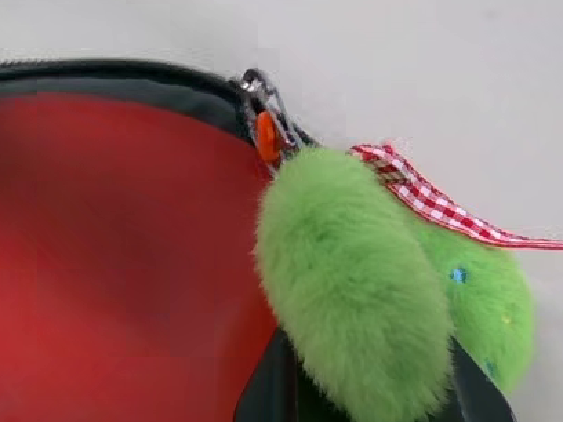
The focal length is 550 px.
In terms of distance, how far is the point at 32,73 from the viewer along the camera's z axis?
146mm

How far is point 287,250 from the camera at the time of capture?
0.070 m

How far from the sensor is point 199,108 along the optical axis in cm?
14.5

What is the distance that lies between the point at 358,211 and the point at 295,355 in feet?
0.065

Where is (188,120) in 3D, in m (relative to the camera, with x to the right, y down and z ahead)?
(-0.023, -0.022, 0.135)

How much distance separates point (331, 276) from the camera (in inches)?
2.59

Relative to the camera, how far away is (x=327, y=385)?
0.207 ft

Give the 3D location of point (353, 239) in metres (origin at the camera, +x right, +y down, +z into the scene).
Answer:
(0.009, 0.004, 0.068)

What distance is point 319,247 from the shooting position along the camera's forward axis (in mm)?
68

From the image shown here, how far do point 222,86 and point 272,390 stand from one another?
107mm

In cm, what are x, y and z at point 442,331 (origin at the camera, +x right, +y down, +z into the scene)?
(1.9, 1.5, 6.4)

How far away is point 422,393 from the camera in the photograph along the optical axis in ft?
0.201

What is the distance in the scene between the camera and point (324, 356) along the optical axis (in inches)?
2.50

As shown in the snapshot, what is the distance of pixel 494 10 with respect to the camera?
9.58 inches
